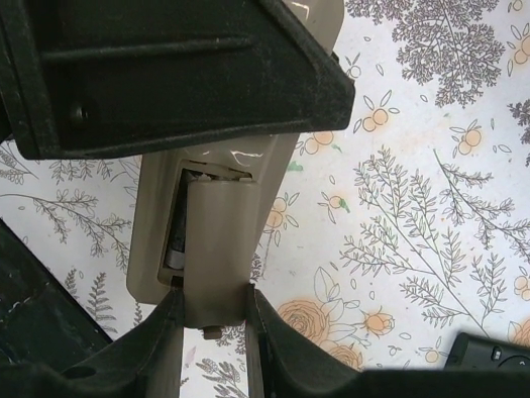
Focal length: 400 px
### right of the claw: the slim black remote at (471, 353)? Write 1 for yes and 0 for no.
1

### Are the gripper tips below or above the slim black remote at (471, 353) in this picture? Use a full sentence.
In the picture, the gripper tips are above the slim black remote at (471, 353).

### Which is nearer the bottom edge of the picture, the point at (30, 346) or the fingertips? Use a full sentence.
The point at (30, 346) is nearer the bottom of the picture than the fingertips.

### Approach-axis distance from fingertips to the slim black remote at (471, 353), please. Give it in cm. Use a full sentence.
The along-axis distance from the fingertips to the slim black remote at (471, 353) works out to 3.4 cm.

